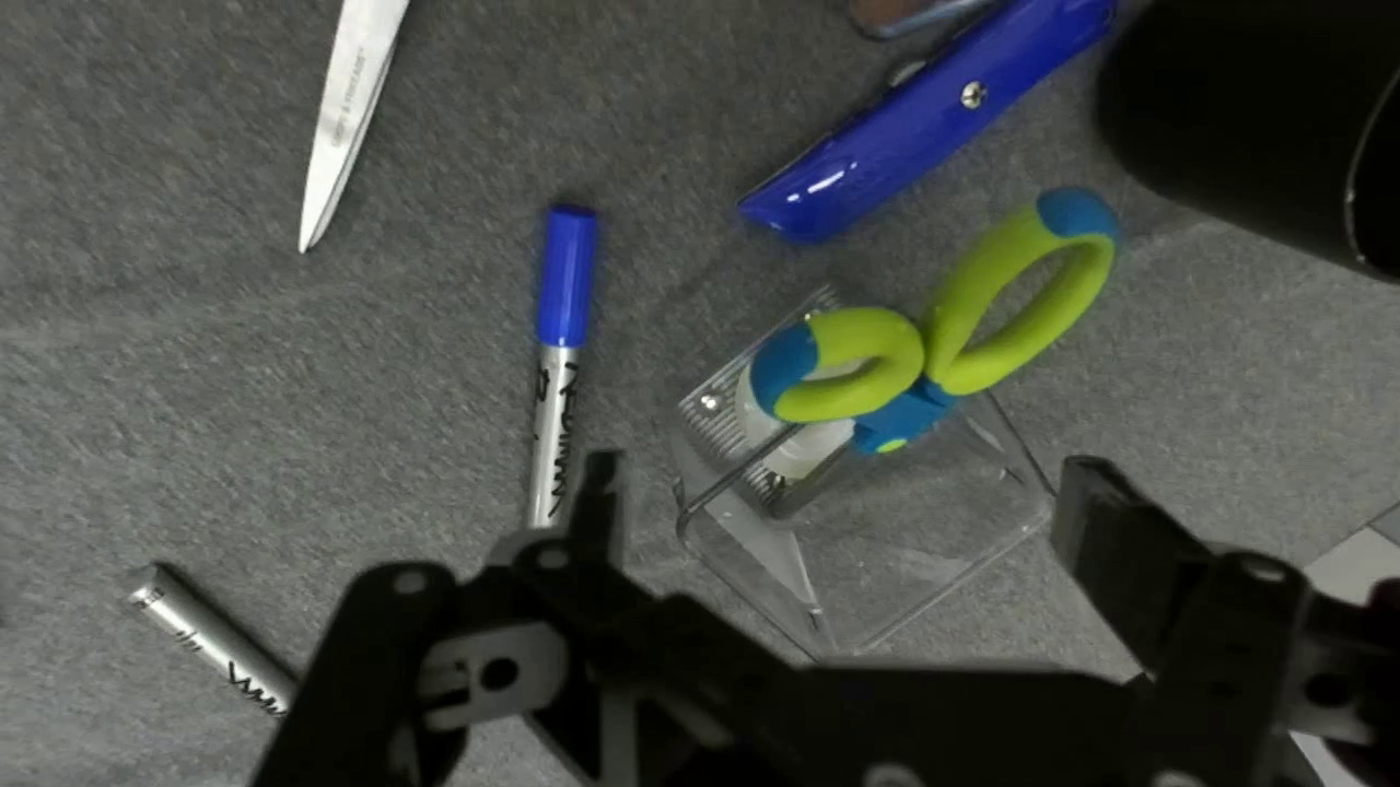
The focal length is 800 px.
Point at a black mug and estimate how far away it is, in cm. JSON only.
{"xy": [1236, 121], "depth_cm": 23.3}
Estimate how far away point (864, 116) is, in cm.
26.4
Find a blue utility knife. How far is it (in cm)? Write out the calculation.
Location: (930, 121)
Edges: (907, 79), (961, 147)
Span in pixels = √((961 - 907)² + (147 - 79)²) = 87 px
Real span ≈ 3.0 cm
Distance from the camera = focal length · real span / span in pixels = 800 · 3.0 / 87 = 27.6 cm
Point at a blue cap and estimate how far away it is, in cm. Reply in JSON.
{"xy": [566, 279], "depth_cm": 26.0}
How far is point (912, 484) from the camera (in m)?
0.363
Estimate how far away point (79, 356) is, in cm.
25.2
